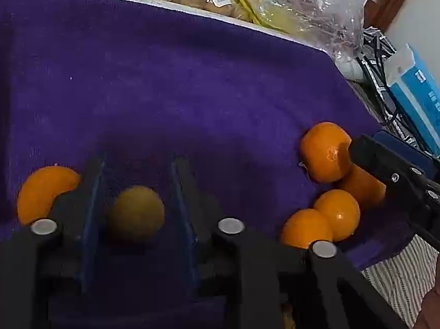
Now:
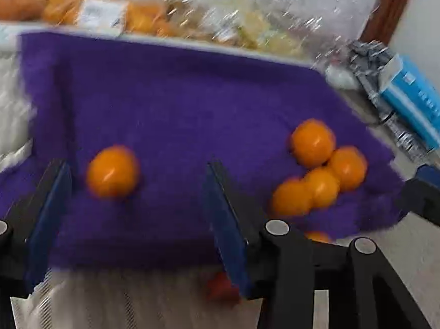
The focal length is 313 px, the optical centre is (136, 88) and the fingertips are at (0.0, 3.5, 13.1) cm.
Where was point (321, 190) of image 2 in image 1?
[341, 217]
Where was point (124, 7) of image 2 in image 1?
out of view
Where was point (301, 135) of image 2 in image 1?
[315, 141]
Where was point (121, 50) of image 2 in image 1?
[85, 8]
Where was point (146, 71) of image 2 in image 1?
[116, 38]
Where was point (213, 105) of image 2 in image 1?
[201, 92]
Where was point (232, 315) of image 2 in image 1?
out of view
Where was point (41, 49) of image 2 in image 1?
out of view
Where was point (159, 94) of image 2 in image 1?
[132, 73]
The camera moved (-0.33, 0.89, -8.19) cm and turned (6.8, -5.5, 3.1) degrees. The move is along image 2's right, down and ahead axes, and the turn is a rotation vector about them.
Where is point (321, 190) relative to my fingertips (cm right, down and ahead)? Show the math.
Match in image 1: (341, 217)
Lens distortion: too large to triangulate
Estimated depth ≈ 20.8 cm
Right of the camera ≈ 14.7 cm
Down from the camera ≈ 8.2 cm
From the fingertips = (right, down, depth) - fingertips = (14.7, 8.2, 20.8) - (0.0, 3.5, 13.1) = (14.7, 4.7, 7.7) cm
Between the fingers? no
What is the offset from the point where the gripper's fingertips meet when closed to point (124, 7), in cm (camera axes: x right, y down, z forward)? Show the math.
Match in image 1: out of view, so can't triangulate
Estimated depth ≈ 36.5 cm
Right of the camera ≈ -1.4 cm
Down from the camera ≈ -9.7 cm
From the fingertips = (right, down, depth) - fingertips = (-1.4, -9.7, 36.5) - (0.0, 3.5, 13.1) = (-1.4, -13.2, 23.4) cm
Between the fingers? no
